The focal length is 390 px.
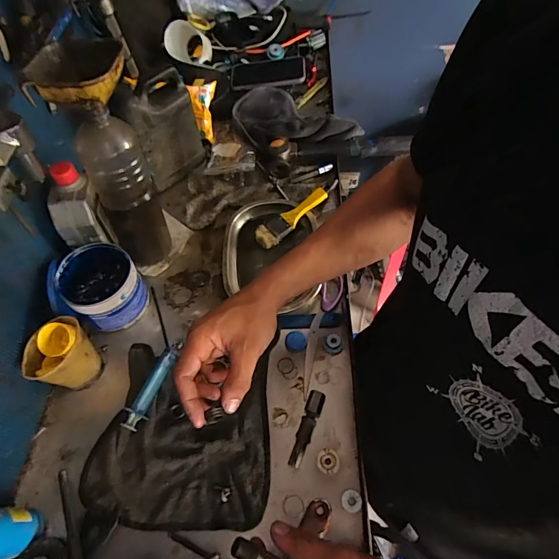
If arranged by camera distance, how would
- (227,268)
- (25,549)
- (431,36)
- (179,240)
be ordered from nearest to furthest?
(25,549)
(227,268)
(179,240)
(431,36)

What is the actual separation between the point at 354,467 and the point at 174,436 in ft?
0.759

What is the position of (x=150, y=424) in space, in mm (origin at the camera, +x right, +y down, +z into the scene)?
(-170, 191, 514)

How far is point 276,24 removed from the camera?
88.9 centimetres

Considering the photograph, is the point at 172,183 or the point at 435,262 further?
the point at 172,183

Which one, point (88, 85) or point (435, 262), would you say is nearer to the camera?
point (435, 262)

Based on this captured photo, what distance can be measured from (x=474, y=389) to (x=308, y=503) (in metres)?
0.316

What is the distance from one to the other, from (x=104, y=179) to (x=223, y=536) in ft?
1.490

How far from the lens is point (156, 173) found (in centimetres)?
70.0

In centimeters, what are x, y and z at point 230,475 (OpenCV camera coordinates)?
(-6.0, 24.1, 48.2)

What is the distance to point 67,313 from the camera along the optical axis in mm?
529

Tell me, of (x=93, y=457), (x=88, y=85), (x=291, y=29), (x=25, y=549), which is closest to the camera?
(x=88, y=85)

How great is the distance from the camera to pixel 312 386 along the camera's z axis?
1.756ft

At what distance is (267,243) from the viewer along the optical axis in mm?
645

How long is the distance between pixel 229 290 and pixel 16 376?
290 millimetres

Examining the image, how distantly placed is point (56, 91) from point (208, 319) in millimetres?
274

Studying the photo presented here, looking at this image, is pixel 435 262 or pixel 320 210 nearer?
pixel 435 262

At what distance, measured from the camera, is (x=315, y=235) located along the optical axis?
43.7 cm

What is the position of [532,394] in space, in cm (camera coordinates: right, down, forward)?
(13.3, 6.1, 20.6)

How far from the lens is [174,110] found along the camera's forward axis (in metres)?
0.647

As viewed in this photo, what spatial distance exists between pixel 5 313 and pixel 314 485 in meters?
0.430

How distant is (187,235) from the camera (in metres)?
0.663

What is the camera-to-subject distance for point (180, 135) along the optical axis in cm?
68.8
